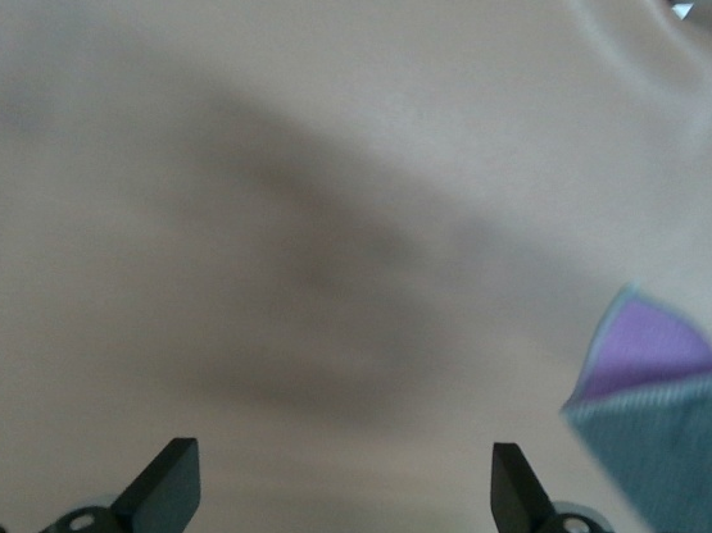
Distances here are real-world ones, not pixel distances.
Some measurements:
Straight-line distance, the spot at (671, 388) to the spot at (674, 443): 2.5 cm.
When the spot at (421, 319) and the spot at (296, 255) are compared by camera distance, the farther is the spot at (421, 319).
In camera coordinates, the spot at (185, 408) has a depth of 49.3 cm.
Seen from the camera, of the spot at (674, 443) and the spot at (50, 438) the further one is the spot at (50, 438).
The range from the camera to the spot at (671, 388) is 21.5 cm.
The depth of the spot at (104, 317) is 43.3 cm.
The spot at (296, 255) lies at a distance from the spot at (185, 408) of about 19.0 cm.
